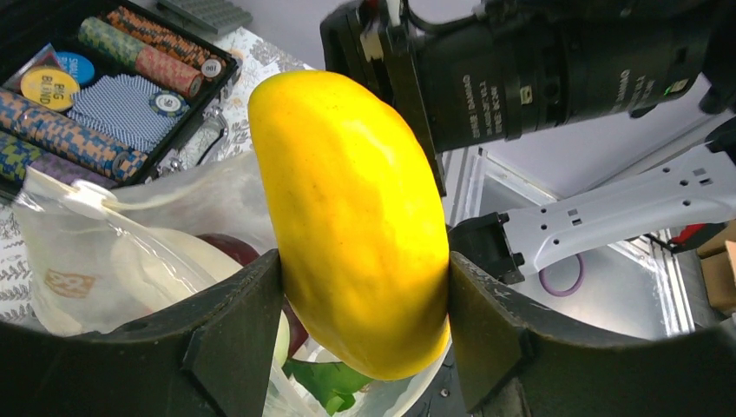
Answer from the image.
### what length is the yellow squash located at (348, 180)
about 107 millimeters

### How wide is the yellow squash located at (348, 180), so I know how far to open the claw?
about 57 millimeters

